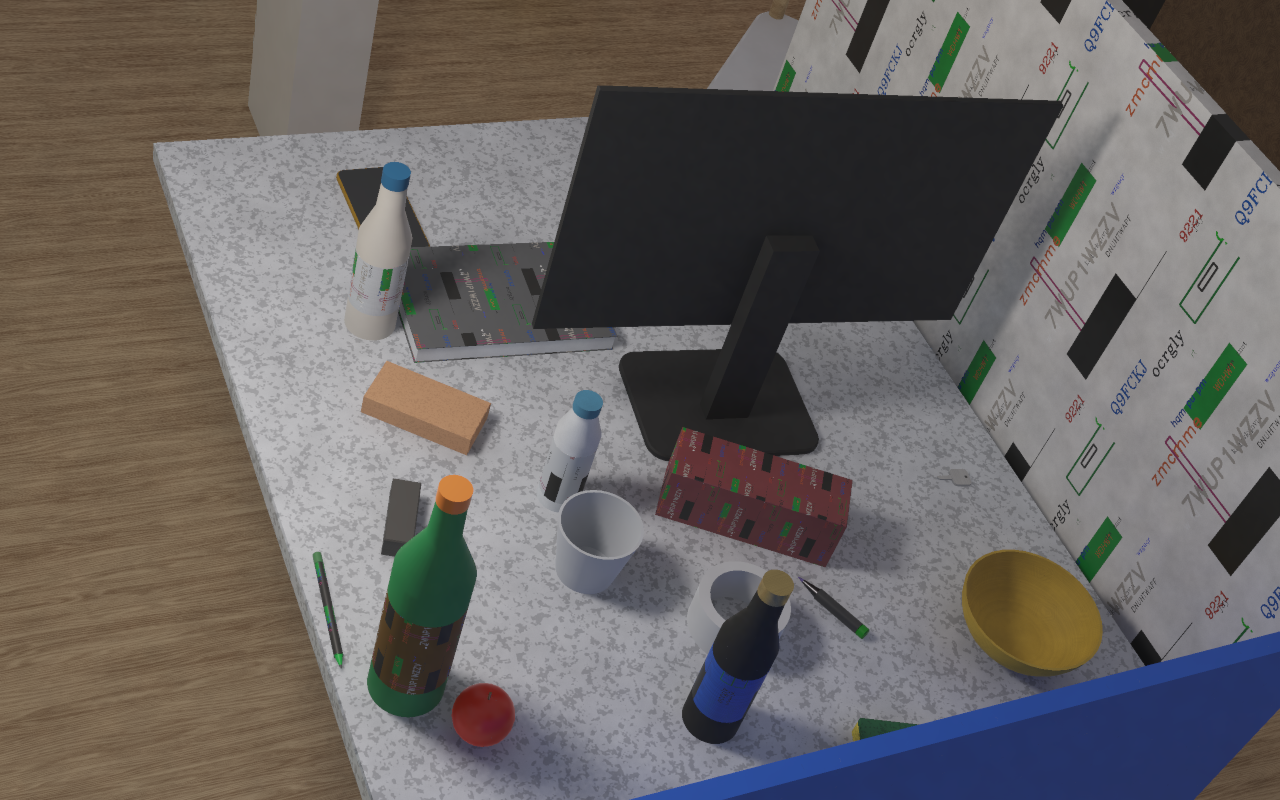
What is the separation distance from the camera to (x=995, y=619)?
1860 millimetres

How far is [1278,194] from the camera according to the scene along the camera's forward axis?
1.627 metres

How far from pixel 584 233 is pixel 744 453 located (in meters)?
0.318

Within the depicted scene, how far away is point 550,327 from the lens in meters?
1.802

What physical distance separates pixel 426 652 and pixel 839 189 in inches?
25.90

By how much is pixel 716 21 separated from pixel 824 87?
62.22 inches

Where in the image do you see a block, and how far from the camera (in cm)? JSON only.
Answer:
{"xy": [400, 515], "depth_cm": 172.6}

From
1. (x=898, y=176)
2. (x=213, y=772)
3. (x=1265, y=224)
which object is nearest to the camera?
(x=1265, y=224)

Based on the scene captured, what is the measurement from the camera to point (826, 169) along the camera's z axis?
5.687 ft

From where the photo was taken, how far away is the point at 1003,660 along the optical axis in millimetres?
1770

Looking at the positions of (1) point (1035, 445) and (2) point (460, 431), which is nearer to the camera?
(2) point (460, 431)

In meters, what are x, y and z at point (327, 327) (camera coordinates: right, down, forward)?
(-0.363, -0.084, 1.922)

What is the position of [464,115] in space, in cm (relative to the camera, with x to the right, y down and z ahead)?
(-35.7, -57.8, 336.7)

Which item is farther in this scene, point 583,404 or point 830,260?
point 830,260

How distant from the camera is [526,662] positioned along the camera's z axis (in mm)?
1672

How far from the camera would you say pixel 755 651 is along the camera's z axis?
5.101 feet

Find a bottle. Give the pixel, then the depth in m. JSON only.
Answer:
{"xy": [381, 259], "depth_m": 1.835}

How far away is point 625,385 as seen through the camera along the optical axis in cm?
196.9

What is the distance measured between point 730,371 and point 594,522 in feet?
0.851
